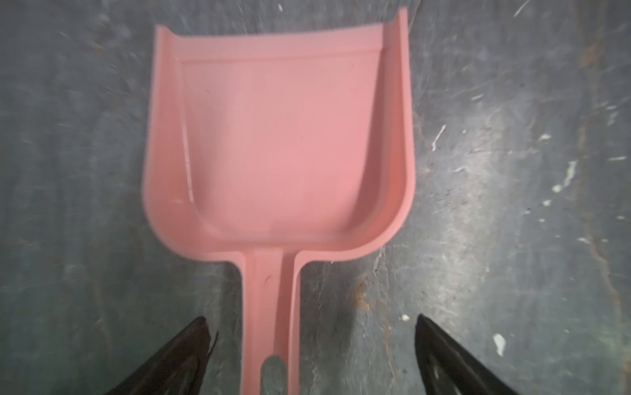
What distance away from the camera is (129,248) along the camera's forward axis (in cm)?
14.9

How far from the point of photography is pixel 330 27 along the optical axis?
136 mm

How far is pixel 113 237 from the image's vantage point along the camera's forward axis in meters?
0.150

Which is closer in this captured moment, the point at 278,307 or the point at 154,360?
the point at 154,360

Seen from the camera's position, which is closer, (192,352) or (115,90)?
(192,352)

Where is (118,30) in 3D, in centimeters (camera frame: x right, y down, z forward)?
(-13.2, -10.7, 14.9)

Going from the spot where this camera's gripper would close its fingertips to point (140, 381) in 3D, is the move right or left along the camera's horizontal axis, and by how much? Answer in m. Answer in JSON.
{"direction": "left", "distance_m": 0.048}

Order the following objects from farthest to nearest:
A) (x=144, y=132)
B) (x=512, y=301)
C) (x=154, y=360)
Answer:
(x=144, y=132), (x=512, y=301), (x=154, y=360)

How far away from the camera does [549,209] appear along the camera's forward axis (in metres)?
0.125

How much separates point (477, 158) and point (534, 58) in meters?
0.061

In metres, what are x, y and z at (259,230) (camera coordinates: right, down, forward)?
(-0.034, 0.018, 0.139)

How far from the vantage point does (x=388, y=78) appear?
0.432ft

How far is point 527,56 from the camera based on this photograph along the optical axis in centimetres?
12.6

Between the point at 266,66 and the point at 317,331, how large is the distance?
158 mm

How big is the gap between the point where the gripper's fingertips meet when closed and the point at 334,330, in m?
0.050

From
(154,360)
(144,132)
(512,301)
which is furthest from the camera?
(144,132)

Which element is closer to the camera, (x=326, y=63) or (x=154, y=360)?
(x=154, y=360)

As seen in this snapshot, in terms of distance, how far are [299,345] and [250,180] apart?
0.101 m

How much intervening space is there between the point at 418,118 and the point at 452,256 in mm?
79

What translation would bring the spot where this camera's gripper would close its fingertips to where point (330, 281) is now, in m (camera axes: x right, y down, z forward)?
(0.011, -0.004, 0.042)

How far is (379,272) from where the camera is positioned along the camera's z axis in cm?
13.3

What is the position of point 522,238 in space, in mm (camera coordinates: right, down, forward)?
(120, 20, 126)

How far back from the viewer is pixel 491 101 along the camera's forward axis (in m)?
0.128

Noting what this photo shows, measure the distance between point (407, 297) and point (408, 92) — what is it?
0.113 metres

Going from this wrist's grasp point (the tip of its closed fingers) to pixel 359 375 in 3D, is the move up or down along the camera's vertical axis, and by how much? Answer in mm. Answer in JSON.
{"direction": "down", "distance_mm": 49}

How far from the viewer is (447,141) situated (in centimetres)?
13.0

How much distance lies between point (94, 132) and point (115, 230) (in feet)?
0.210
